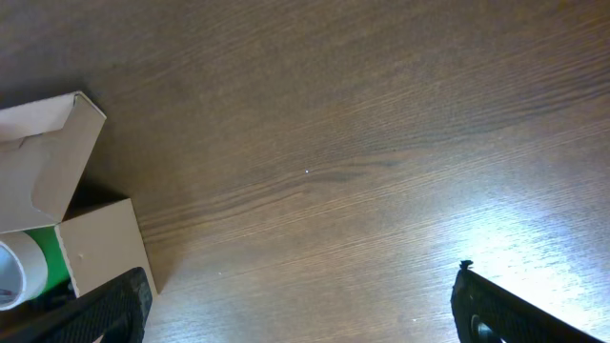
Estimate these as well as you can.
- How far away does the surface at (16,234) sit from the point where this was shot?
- About 0.333 m.
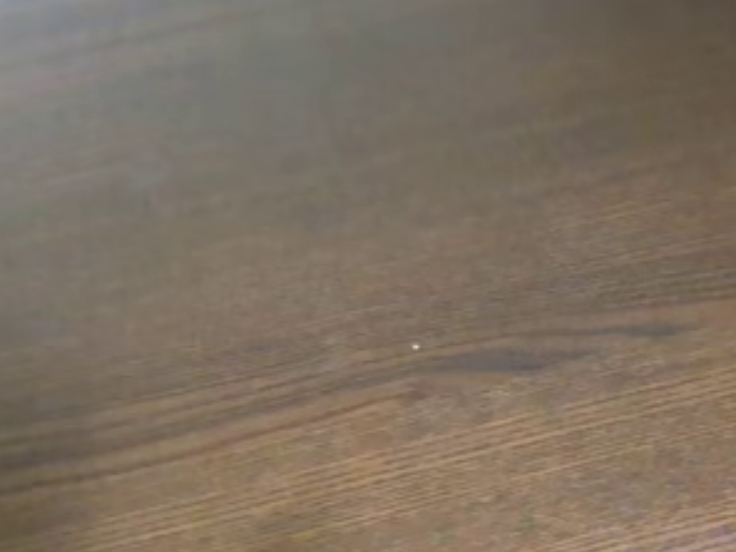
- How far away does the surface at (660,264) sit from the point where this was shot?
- About 0.318 m.
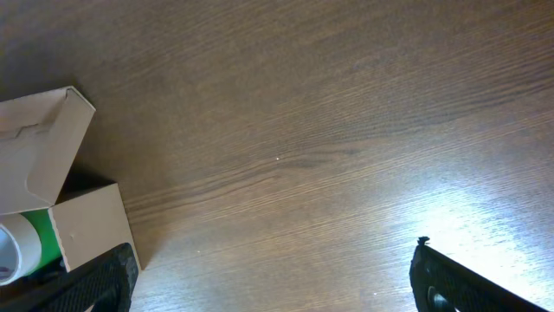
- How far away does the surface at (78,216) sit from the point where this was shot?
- About 0.312 m.
